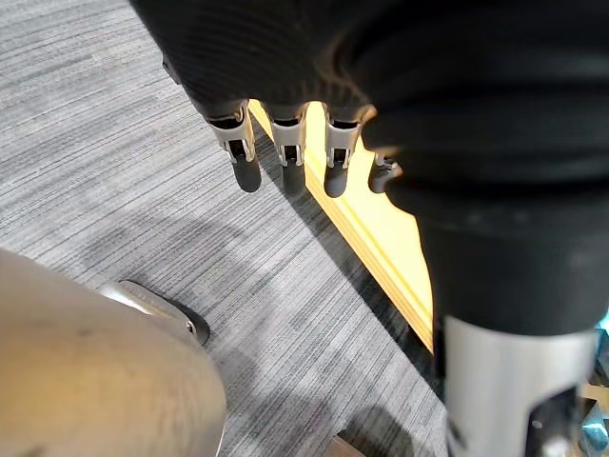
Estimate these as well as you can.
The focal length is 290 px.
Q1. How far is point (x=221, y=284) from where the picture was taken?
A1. 57.1 centimetres

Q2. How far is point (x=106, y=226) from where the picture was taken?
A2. 52.3 centimetres

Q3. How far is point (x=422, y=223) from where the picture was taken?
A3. 6.0 centimetres

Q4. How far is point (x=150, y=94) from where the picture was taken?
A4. 60.8 centimetres

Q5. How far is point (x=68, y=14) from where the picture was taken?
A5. 57.8 centimetres

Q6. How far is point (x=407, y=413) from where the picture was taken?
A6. 68.4 centimetres

